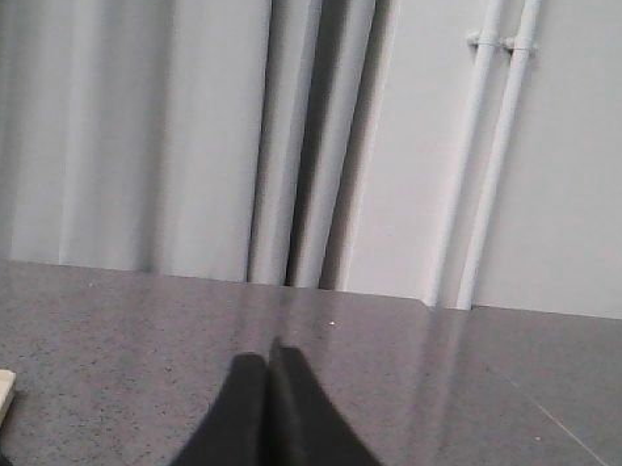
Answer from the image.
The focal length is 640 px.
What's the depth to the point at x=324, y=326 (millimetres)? The camera is 724 millimetres from the point at x=324, y=326.
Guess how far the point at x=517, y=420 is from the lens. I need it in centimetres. Its depth is about 58.1 centimetres.
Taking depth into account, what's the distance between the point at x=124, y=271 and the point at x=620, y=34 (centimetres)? 70.3 centimetres or so.
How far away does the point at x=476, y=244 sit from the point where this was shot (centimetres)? It's about 87.1 centimetres away.
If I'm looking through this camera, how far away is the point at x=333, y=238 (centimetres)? I'd estimate 87.0 centimetres.
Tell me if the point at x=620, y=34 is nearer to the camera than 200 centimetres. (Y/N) Y
